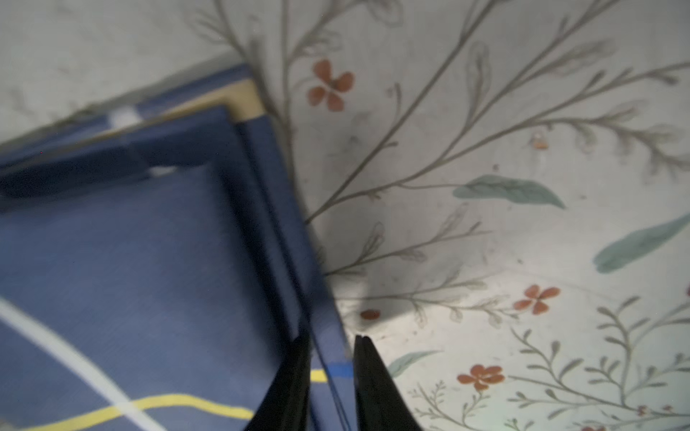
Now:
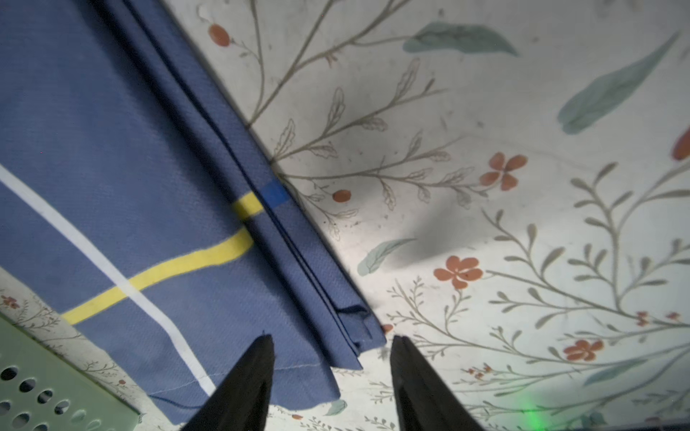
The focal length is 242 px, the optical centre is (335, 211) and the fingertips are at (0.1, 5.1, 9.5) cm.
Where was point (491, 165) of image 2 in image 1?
[526, 294]
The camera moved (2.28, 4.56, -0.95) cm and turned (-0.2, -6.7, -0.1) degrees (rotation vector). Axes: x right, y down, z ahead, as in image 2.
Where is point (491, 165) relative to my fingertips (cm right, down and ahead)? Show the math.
In image 1: (526, 294)
Lens distortion: small
Without the rotation = (526, 294) rotated by (0.2, 6.7, 0.1) degrees = (576, 302)
Shift in y = 302 − 165 = 137 px
Pixels from centre = 302 − 211 = 91 px
Depth = (focal length × move down − pixels from centre × move ahead) ÷ shift = (242 × 4.56 − 91 × (-0.95)) ÷ 137 = (1103.52 − (-86.45)) ÷ 137 = 1189.97 ÷ 137 = 8.7 cm
Right of the camera = (x − centre x) × depth ÷ focal length = (491 − 335) × 8.7 ÷ 242 = 5.6 cm
Down from the camera = (y − centre y) × depth ÷ focal length = (165 − 211) × 8.7 ÷ 242 = -1.7 cm
From the fingertips = (right, down, depth) − fingertips = (5.6, -1.7, 8.7) − (0.1, 5.1, 9.5) = (5.5, -6.8, -0.8) cm
Is that point where the fingertips would close? no
